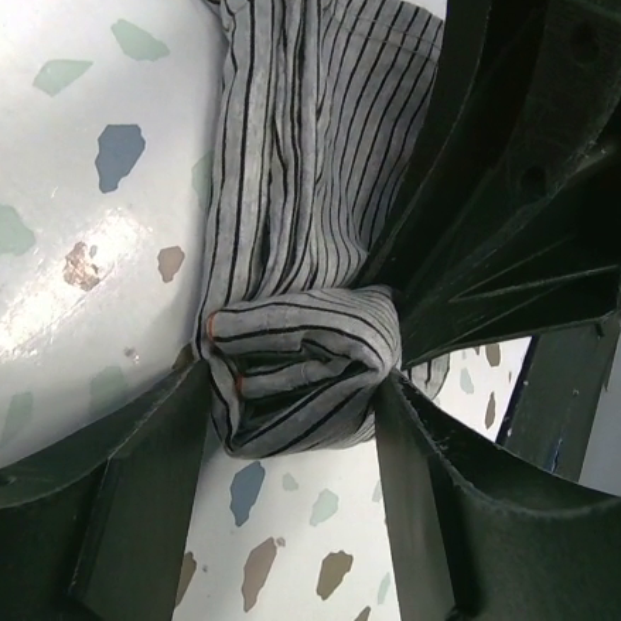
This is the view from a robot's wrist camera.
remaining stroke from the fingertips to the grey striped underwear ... 10 cm
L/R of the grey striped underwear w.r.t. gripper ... right
